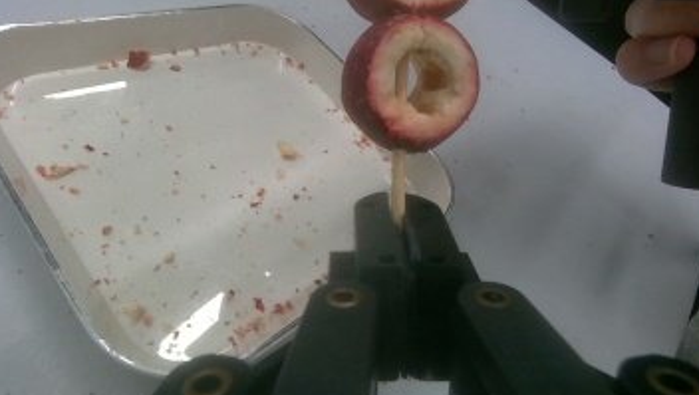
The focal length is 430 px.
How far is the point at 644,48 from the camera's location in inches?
5.33

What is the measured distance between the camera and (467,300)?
0.226ft

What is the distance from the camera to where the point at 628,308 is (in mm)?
212

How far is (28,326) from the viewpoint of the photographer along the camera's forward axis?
117 millimetres

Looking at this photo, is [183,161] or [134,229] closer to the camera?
[134,229]

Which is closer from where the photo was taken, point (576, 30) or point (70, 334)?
point (70, 334)

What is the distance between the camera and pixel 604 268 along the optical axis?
0.736 feet

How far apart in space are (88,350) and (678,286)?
0.933ft

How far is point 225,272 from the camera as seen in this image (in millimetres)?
144

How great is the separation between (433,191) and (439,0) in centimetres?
11.3

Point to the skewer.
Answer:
(394, 177)

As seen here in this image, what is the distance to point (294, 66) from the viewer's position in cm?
22.9

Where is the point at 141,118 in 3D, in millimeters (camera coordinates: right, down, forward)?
(-83, -32, 171)

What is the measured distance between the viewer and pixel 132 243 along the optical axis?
13.9 cm

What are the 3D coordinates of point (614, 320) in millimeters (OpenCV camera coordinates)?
(127, 59, 204)

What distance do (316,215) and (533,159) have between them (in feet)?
0.518

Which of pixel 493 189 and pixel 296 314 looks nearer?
pixel 296 314

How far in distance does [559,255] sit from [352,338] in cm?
18.9
